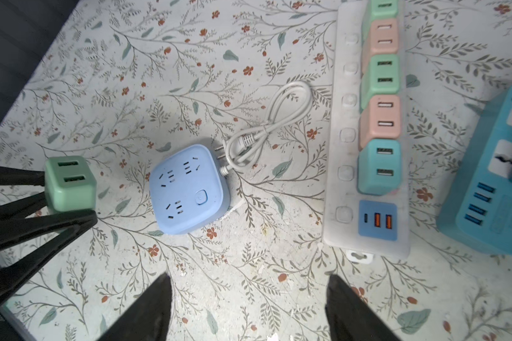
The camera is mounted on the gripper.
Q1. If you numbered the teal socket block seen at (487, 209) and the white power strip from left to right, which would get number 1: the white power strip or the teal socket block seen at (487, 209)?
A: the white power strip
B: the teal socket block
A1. A

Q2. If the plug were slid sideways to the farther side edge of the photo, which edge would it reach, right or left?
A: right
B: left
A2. A

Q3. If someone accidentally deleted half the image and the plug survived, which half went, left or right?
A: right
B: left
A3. A

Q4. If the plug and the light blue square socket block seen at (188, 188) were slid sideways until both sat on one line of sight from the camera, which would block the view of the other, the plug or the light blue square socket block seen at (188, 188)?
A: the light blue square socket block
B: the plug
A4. B

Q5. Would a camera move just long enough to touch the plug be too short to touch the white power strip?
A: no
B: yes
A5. B

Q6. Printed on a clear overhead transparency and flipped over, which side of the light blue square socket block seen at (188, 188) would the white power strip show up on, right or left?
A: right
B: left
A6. B

